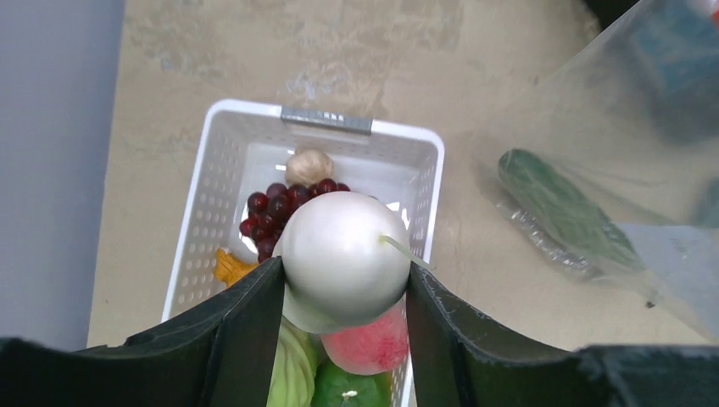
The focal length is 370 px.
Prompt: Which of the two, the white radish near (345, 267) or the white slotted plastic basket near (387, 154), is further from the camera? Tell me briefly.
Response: My answer is the white slotted plastic basket.

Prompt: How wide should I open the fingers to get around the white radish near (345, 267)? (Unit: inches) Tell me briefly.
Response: Around 1.6 inches, I'd say.

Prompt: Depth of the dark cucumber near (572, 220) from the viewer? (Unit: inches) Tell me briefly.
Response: It's roughly 14.6 inches from the lens.

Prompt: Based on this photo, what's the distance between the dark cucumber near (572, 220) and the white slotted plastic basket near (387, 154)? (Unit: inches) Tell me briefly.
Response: ~7.9 inches

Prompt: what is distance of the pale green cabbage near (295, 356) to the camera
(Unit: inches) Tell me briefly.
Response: Estimated at 11.5 inches.

